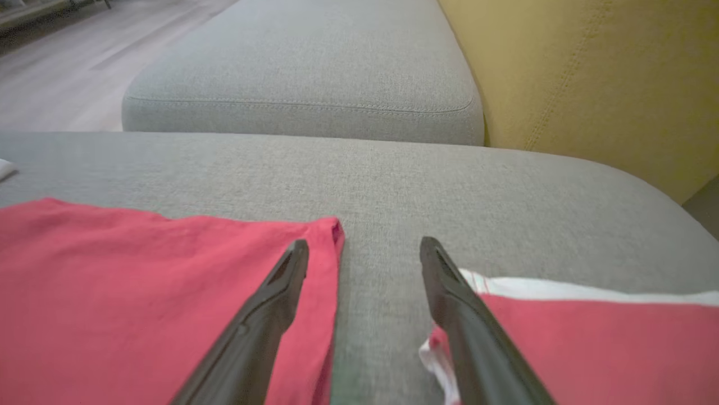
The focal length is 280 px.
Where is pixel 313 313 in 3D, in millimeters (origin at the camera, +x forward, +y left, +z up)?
(125, 21, -40)

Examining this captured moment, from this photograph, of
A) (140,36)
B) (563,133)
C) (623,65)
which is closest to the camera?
(623,65)

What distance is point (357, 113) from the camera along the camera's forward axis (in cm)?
35.6

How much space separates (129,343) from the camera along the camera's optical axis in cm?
11.0

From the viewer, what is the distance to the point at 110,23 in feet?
5.726

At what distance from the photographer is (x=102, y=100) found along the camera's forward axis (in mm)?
1052

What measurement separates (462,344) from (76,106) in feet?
5.137

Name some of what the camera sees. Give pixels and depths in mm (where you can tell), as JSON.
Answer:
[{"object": "yellow back cushion", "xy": [590, 84], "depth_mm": 278}, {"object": "garment", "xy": [140, 281], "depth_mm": 126}, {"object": "white band", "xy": [550, 289]}]

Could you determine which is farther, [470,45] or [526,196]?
[470,45]

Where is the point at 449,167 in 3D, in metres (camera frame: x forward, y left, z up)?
(0.223, -0.072, 0.046)

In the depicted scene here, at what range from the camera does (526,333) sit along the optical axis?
0.309 feet

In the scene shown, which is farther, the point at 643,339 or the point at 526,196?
the point at 526,196

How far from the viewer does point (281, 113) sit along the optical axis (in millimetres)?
362

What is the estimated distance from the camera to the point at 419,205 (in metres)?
0.184

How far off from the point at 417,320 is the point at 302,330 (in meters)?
0.053

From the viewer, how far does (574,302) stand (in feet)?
0.348

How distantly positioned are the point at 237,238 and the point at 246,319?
0.091 meters

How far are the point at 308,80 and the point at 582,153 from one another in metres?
0.354
